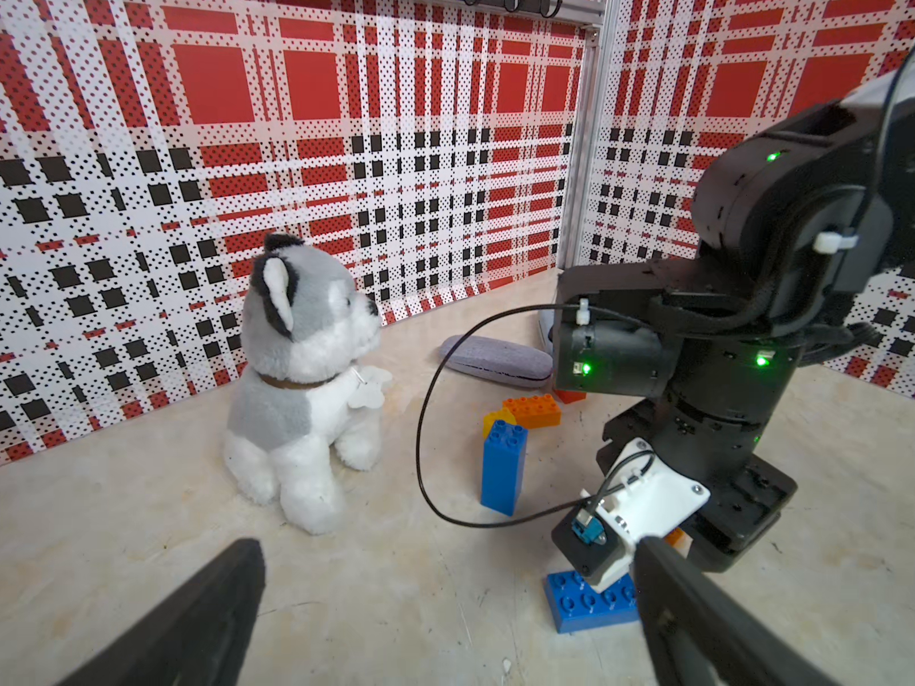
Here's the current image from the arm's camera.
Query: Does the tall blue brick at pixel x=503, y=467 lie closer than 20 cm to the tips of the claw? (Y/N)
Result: N.
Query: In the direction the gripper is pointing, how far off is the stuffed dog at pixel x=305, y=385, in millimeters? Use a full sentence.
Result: The approach-axis offset between the TCP and the stuffed dog at pixel x=305, y=385 is 216 mm.
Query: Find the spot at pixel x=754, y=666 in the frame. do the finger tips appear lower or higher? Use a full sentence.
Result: The finger tips are higher in the frame.
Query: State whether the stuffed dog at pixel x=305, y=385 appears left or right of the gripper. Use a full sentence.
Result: In the photo, the stuffed dog at pixel x=305, y=385 is found to the left of the gripper.
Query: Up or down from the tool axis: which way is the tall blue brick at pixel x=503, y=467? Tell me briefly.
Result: It's down in the gripper's frame.
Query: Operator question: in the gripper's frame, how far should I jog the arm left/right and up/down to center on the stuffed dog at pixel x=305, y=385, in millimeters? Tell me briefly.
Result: Shift 119 mm to the left and 95 mm down.
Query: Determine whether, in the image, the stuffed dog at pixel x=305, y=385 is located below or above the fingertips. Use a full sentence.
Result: In the image, the stuffed dog at pixel x=305, y=385 is above the fingertips.
